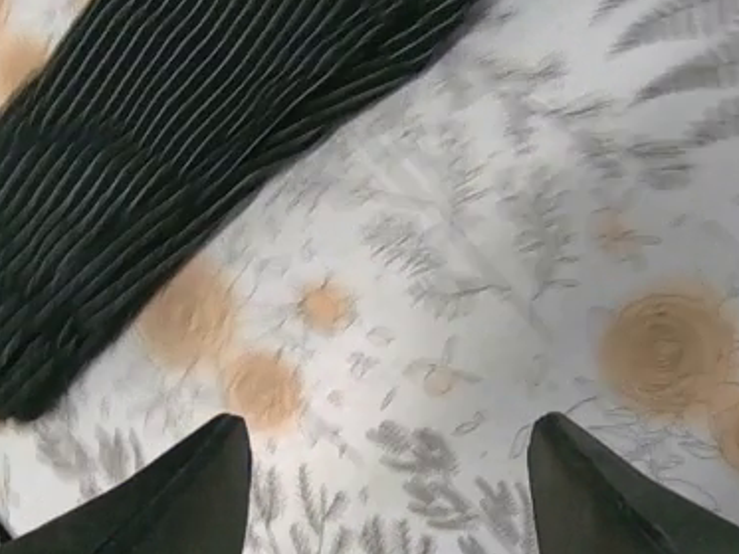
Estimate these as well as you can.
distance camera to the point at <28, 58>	328 millimeters
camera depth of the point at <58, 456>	324 millimeters
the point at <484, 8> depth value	296 millimeters
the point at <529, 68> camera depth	293 millimeters
